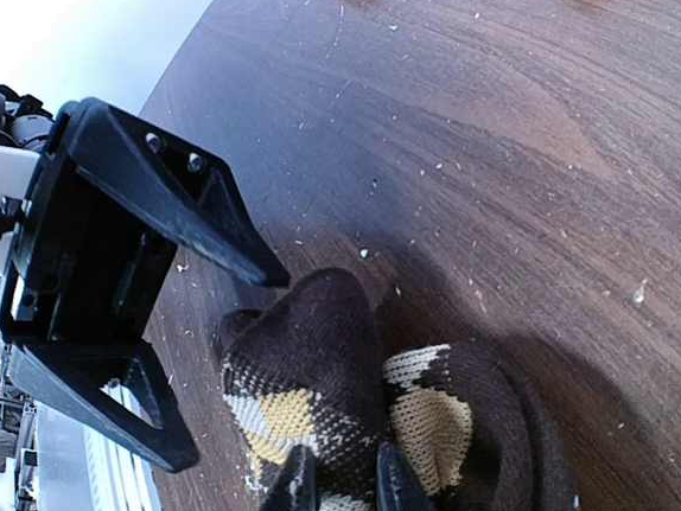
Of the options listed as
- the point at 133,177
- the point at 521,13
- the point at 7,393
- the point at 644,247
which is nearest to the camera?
the point at 644,247

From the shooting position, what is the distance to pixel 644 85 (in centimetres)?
8.7

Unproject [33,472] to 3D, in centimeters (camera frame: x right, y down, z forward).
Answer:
(-55.3, 39.6, 50.7)

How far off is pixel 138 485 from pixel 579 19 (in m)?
0.34

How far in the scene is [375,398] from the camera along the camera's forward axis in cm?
8.9

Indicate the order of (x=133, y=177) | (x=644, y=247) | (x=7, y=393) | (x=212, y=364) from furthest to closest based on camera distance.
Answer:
(x=7, y=393)
(x=212, y=364)
(x=133, y=177)
(x=644, y=247)

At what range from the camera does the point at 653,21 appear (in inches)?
3.39

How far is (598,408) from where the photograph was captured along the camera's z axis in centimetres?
7.8

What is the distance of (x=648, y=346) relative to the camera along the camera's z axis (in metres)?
0.07

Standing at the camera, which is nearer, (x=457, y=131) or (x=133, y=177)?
(x=133, y=177)

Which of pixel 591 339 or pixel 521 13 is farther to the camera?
pixel 521 13

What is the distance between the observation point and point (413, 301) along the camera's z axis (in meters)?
0.12

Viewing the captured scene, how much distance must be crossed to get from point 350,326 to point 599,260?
0.07 meters

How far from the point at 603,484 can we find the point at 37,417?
811 millimetres

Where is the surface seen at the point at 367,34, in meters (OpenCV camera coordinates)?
(0.014, -0.113, 0.185)

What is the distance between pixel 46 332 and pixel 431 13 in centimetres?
21.4

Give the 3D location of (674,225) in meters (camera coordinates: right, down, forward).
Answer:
(0.083, -0.007, 0.076)

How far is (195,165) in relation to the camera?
0.14m

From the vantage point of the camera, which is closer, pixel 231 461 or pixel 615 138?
pixel 615 138

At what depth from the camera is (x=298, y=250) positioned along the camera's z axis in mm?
170

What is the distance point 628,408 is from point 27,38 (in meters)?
0.75

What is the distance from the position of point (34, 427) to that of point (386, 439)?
2.682 feet

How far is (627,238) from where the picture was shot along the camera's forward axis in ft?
0.28
